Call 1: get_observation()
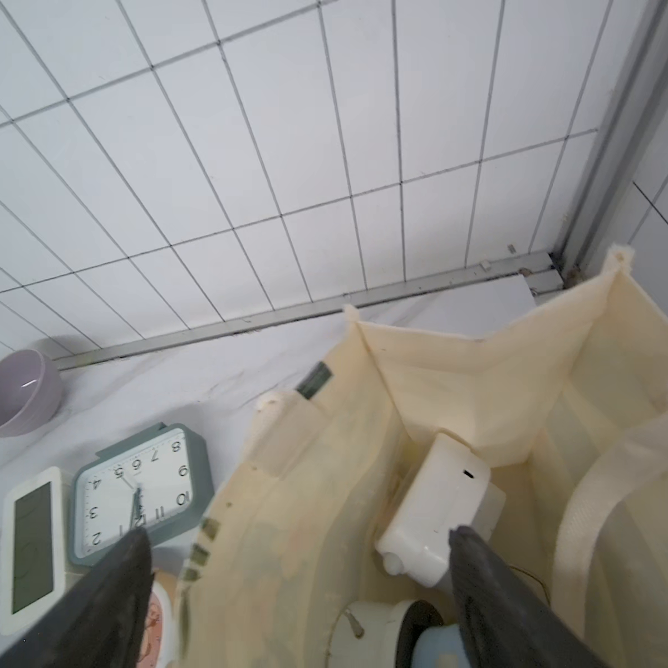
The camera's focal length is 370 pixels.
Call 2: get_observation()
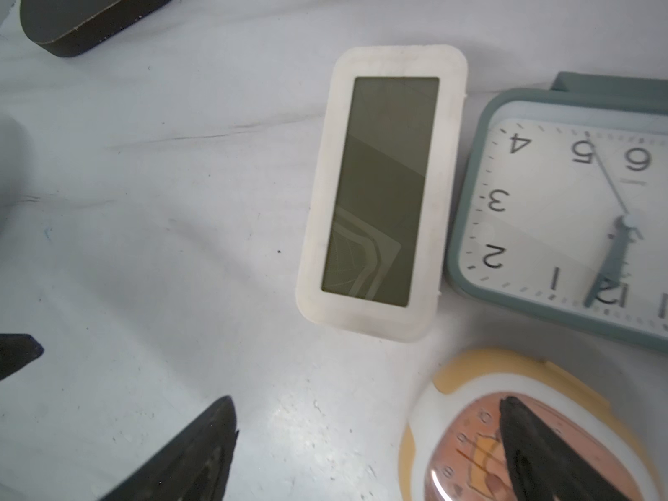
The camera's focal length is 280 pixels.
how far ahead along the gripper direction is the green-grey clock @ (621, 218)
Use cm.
6.0
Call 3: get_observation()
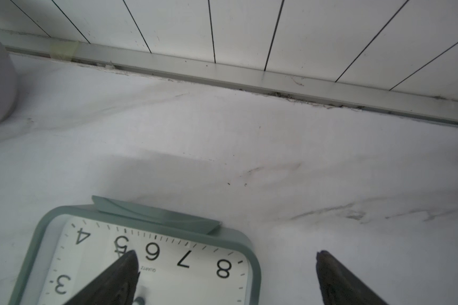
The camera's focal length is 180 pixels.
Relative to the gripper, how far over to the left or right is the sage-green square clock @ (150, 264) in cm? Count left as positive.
+5.3
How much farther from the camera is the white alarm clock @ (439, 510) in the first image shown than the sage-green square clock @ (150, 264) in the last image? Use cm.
11.3
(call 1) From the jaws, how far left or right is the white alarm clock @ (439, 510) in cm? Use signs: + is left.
-8.5
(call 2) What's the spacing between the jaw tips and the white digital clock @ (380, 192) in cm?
9.3
